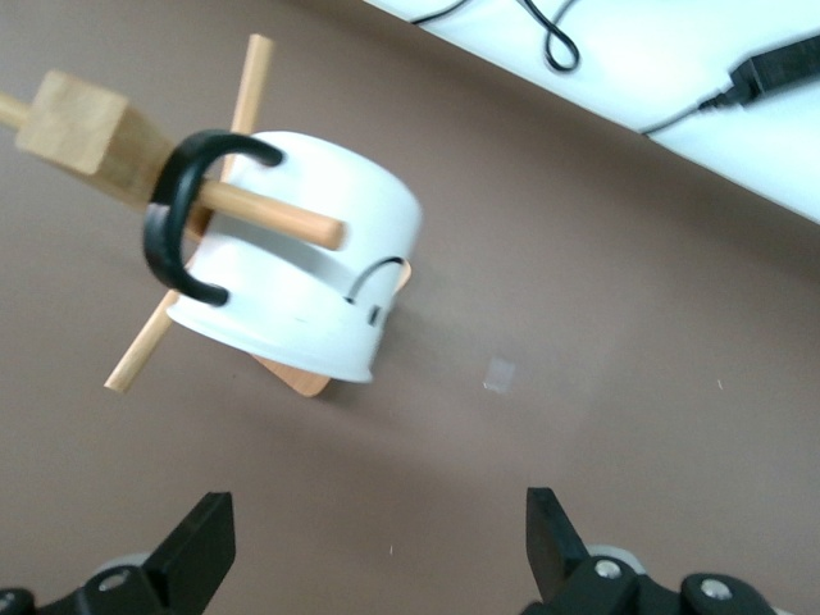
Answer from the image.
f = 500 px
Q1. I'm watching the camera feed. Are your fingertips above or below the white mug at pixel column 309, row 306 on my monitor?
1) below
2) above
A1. 1

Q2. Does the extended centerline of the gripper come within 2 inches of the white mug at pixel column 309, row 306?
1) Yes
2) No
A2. 2

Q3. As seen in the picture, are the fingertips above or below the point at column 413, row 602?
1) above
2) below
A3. 1

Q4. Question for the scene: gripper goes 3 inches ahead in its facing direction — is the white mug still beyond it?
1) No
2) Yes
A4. 1

